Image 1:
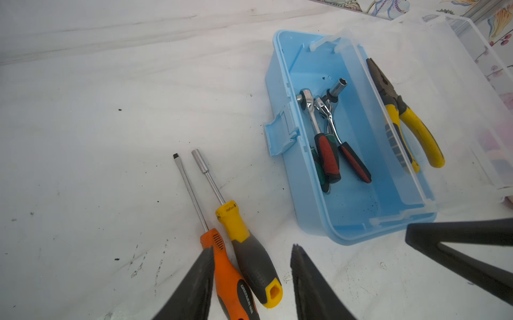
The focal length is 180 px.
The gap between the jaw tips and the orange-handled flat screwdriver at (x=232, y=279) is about 10.5 cm.
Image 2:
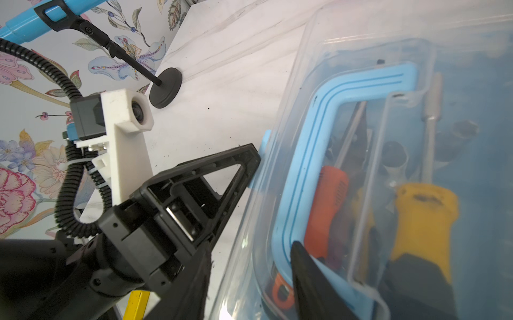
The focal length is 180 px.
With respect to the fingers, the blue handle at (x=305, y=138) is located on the right.
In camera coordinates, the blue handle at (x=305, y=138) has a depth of 11.5 cm.
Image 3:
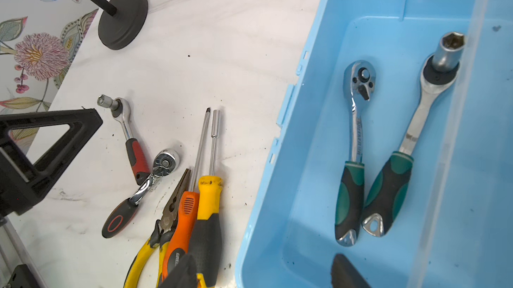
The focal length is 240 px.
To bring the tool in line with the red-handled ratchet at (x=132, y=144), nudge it left.
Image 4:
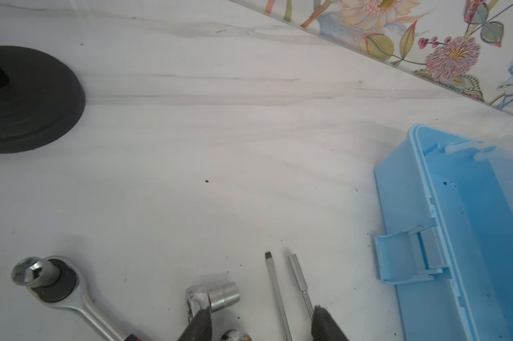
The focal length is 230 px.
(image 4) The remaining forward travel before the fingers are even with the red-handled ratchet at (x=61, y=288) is 5.7 cm.
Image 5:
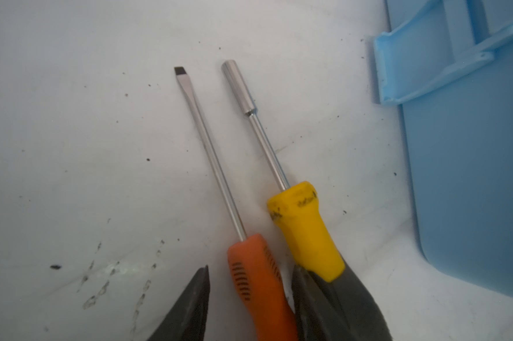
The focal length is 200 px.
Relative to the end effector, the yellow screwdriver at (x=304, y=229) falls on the right.
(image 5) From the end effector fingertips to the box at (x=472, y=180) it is 12.1 cm.
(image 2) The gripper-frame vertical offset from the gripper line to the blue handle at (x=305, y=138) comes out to 4.3 cm up.
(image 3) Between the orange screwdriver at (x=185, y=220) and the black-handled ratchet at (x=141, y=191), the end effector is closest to the orange screwdriver.
